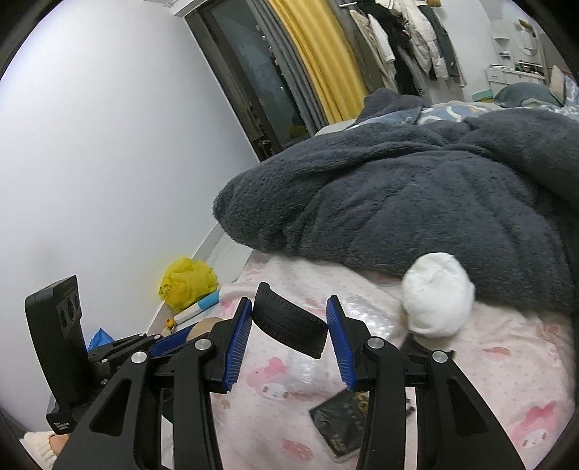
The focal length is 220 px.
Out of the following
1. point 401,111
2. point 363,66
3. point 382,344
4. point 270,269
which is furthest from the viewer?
point 363,66

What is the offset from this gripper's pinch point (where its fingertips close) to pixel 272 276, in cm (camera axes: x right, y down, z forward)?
(-2.4, 0.8, 17.9)

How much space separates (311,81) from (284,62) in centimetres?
28.6

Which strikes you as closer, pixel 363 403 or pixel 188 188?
pixel 363 403

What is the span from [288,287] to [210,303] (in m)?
0.88

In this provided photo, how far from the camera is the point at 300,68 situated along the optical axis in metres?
1.39

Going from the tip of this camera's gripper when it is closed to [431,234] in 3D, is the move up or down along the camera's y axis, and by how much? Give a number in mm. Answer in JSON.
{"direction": "up", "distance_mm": 46}

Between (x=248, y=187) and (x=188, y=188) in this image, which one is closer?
(x=248, y=187)

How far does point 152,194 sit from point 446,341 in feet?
4.58

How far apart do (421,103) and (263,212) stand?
63.4cm

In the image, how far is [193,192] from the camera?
142.6cm

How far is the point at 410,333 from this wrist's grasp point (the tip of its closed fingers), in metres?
0.12

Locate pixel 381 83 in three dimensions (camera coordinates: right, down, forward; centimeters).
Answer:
(68.0, -118.0, 121.6)

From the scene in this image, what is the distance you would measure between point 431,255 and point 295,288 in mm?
164

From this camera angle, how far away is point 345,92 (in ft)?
4.89

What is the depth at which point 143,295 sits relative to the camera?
3.181ft

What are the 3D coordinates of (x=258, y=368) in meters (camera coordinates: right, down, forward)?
(-0.032, 0.132, 0.208)

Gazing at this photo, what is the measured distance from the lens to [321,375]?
17.9cm

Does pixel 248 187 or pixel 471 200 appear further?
pixel 248 187

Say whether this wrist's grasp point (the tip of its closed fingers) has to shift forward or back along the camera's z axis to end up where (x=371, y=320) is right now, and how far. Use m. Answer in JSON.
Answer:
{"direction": "forward", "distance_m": 0.056}

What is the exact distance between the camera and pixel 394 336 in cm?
17.2

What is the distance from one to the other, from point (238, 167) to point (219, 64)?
1215 millimetres

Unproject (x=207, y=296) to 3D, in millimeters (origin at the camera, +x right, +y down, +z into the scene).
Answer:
(-406, 262, 1037)

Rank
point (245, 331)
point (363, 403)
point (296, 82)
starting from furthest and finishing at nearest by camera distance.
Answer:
point (296, 82) → point (363, 403) → point (245, 331)

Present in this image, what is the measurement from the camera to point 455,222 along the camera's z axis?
0.554ft

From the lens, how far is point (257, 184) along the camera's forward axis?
0.967 ft

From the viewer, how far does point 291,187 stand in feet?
0.93
